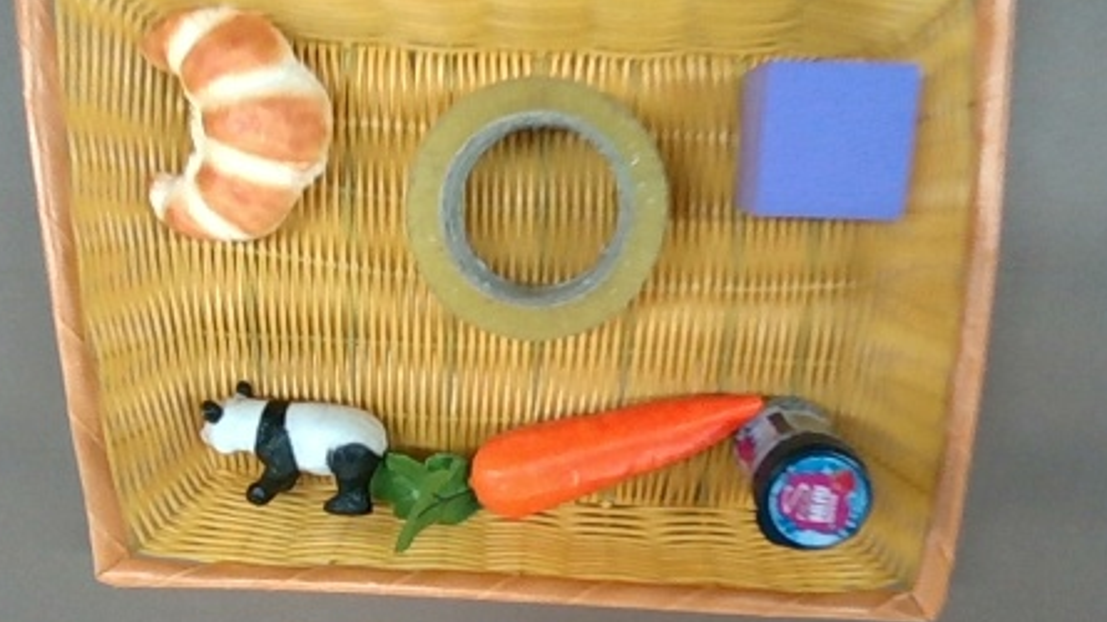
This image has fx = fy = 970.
**Question:** I need to know which of the basket at [852, 317] and the block at [824, 125] is farther from the camera.
**Answer:** The basket.

**Question:** Can I get the width of the tape roll at [521, 312]? No need to be exact.
**Answer:** 11 centimetres.

**Question:** distance from the block at [824, 125] to the basket at [852, 317]? No need to be exact.
**Answer:** 11 centimetres.

**Question:** Could you estimate how far the tape roll at [521, 312] is from the camera? No need to be exact.
**Answer:** 42 centimetres.

